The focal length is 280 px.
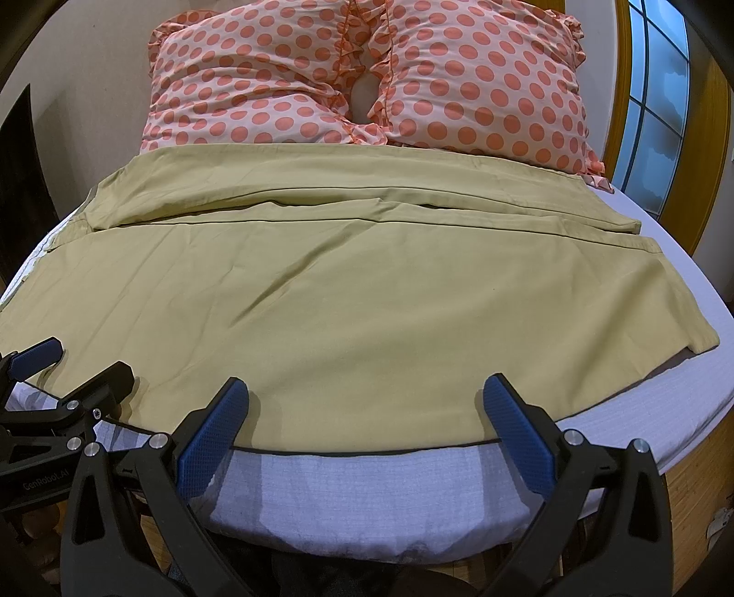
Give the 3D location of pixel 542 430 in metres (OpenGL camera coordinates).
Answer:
(0.055, -0.040, -0.068)

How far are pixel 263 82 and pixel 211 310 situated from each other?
1.394ft

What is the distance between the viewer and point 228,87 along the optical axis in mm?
332

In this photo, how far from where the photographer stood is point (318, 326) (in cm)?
14.5

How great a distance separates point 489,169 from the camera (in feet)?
1.003

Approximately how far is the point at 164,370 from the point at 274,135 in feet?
1.182

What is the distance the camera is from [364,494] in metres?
0.092

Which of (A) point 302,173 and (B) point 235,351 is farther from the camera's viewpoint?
(A) point 302,173

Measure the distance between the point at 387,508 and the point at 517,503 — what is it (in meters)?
0.055

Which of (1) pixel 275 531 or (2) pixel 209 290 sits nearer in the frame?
(1) pixel 275 531

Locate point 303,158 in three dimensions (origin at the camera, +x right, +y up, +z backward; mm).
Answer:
(-72, 164, -292)

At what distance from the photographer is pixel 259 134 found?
0.343 metres

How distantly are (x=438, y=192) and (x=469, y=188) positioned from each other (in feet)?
0.147

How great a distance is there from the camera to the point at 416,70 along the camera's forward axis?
0.313 metres

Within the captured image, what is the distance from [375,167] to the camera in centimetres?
27.5

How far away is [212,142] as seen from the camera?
33.5 cm

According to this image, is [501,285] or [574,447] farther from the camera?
[501,285]

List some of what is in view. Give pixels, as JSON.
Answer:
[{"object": "window", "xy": [651, 106]}]
